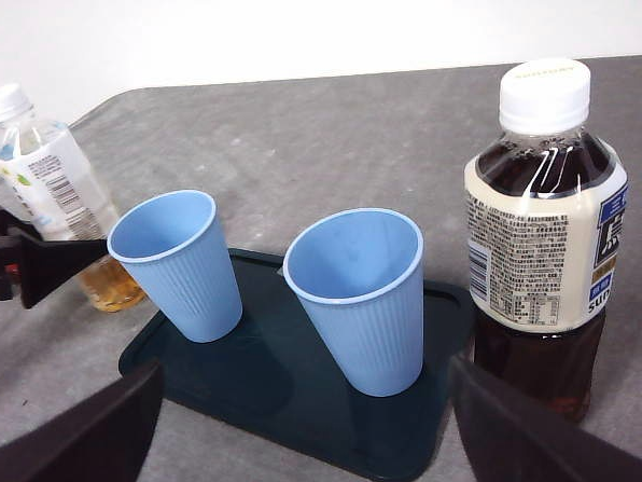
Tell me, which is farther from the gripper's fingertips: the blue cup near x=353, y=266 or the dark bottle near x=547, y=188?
The blue cup
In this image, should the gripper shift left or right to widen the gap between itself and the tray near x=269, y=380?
Right
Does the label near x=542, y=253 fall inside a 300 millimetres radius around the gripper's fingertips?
Yes
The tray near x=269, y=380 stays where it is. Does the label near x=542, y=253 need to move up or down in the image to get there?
Down
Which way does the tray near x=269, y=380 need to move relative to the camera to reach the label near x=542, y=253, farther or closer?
Closer
